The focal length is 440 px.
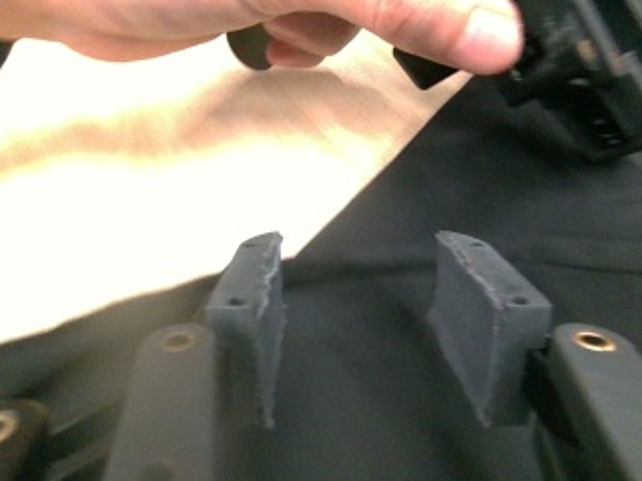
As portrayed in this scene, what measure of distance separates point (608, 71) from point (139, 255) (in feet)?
0.519

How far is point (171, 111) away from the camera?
0.626 ft

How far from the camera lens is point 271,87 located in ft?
0.628

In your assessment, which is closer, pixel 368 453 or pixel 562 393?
pixel 562 393

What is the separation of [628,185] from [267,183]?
130 mm

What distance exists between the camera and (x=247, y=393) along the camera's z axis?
7.7 cm

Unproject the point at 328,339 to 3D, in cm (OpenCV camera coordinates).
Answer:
(0.2, 3.2, 13.9)

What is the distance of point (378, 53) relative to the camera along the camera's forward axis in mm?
194

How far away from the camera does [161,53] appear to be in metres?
0.144

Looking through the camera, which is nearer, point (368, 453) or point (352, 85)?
point (368, 453)

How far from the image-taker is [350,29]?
147 mm

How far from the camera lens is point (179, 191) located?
17.1cm

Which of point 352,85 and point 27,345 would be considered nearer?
point 27,345

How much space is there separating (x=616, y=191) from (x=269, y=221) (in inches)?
4.86

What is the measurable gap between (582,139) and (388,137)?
67 mm

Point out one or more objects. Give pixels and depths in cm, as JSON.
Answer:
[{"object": "bare tabletop", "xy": [147, 201], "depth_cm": 17.1}]

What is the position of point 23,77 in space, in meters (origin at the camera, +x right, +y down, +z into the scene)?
(-0.145, -0.080, 0.211)

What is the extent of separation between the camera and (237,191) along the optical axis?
169mm
